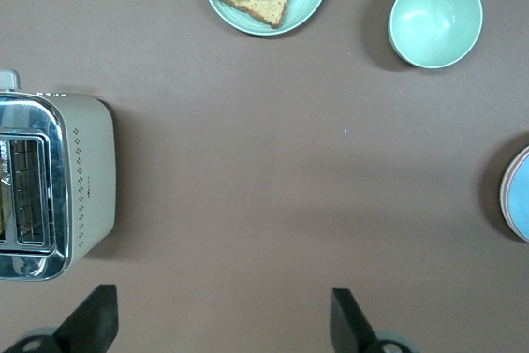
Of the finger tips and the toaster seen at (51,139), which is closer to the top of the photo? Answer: The toaster seen at (51,139).
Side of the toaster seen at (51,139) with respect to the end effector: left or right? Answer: Left.
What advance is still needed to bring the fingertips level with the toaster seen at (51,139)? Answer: Approximately 0.292 meters.
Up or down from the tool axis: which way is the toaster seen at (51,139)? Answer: Up.
